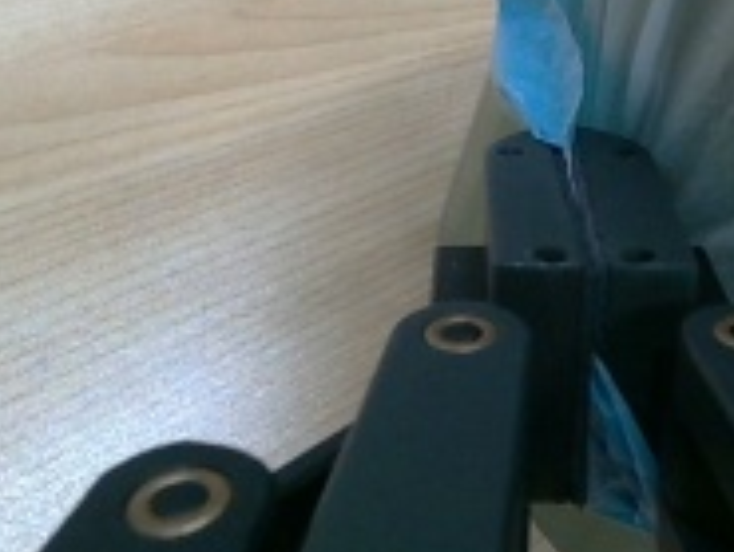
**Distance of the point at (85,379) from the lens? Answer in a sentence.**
In camera coordinates, the point at (85,379) has a depth of 16.2 cm.

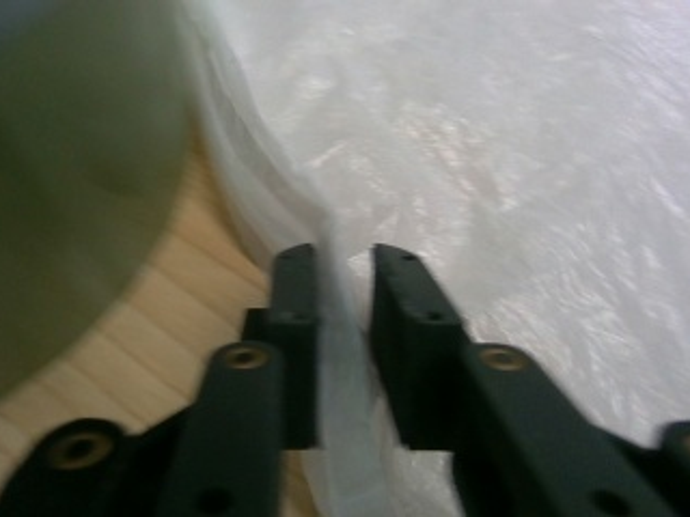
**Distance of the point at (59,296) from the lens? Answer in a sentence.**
In camera coordinates, the point at (59,296) has a depth of 9.1 cm.

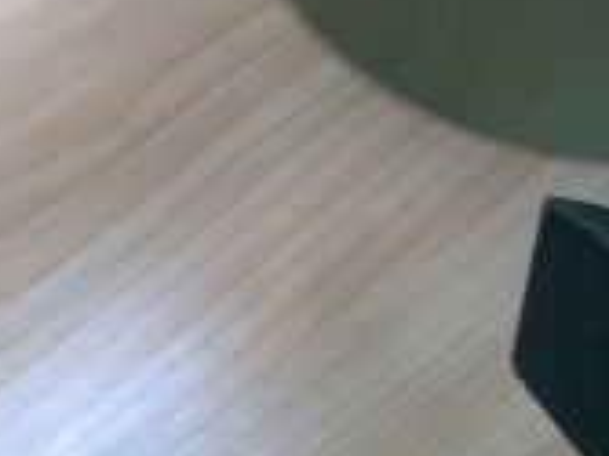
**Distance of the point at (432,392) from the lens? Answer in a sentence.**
In camera coordinates, the point at (432,392) has a depth of 15.6 cm.

